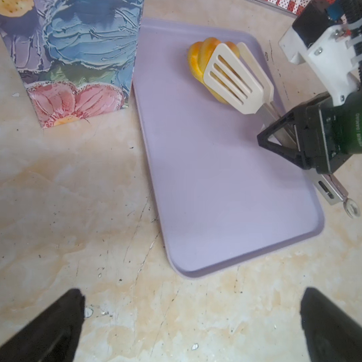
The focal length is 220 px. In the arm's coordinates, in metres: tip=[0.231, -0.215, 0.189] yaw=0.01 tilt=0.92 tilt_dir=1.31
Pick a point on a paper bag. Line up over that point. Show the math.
Paper bag: at (74, 47)
Going straight down, the gripper lands at: (135, 288)
Gap right in the image ≈ -0.084 m
Gap up in the image ≈ 0.186 m
Image right, in the arm's axes = (cos(yaw), sin(yaw)) = (cos(0.01), sin(0.01)) = (1.000, 0.010)
Image up, in the arm's axes = (-sin(yaw), cos(yaw)) = (-0.010, 1.000)
Move = gap right · image right + gap up · image up = -0.084 · (1.000, 0.010) + 0.186 · (-0.010, 1.000) = (-0.086, 0.185) m
New position = tip + move = (0.231, -0.215) + (-0.086, 0.185) = (0.145, -0.030) m
Length of the move = √((-0.086)² + 0.185²) = 0.204 m
Lined up to begin with (within 0.02 m)? 0.204 ≥ 0.02, so no
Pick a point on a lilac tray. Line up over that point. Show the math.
Lilac tray: at (213, 202)
Going straight down, the gripper lands at: (135, 288)
Gap right in the image ≈ 0.096 m
Gap up in the image ≈ 0.100 m
Image right, in the arm's axes = (cos(yaw), sin(yaw)) = (cos(0.01), sin(0.01)) = (1.000, 0.010)
Image up, in the arm's axes = (-sin(yaw), cos(yaw)) = (-0.010, 1.000)
Move = gap right · image right + gap up · image up = 0.096 · (1.000, 0.010) + 0.100 · (-0.010, 1.000) = (0.095, 0.101) m
New position = tip + move = (0.231, -0.215) + (0.095, 0.101) = (0.326, -0.114) m
Length of the move = √(0.095² + 0.101²) = 0.139 m
Lined up to begin with (within 0.02 m)? 0.139 ≥ 0.02, so no
